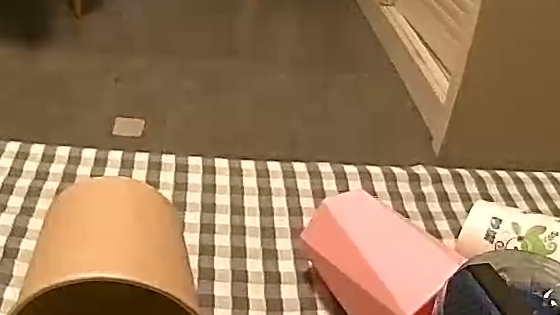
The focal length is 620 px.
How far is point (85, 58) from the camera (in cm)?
172.5
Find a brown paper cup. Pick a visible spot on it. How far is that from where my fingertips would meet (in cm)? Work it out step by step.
Where the fingertips would meet: at (188, 251), depth: about 13.1 cm
Brown paper cup: at (110, 280), depth: about 21.7 cm
Forward = object depth - fingertip depth = 21.7 - 13.1 = 8.6 cm
Right of the fingertips: about -2.9 cm
Down from the fingertips: about 3.4 cm
Distance = sqrt(forward^2 + right^2 + down^2) = sqrt(8.6^2 + (-2.9)^2 + 3.4^2) = 9.7 cm
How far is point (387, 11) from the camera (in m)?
1.95
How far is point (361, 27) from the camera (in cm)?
207.7
